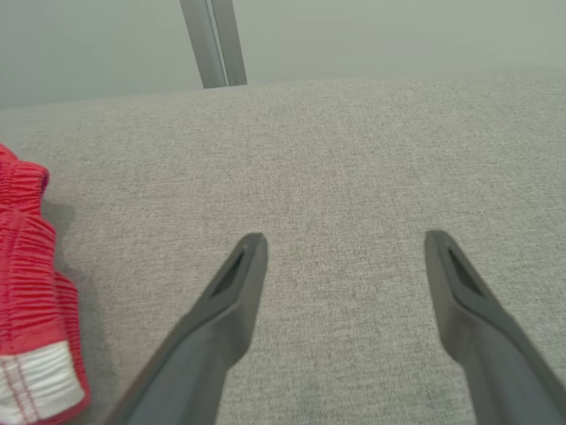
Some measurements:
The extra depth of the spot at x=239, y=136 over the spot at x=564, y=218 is 3.8 inches.
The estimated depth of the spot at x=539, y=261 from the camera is 6.9 inches.
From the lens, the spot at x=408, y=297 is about 6.8 inches away.
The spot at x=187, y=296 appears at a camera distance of 7.4 inches.
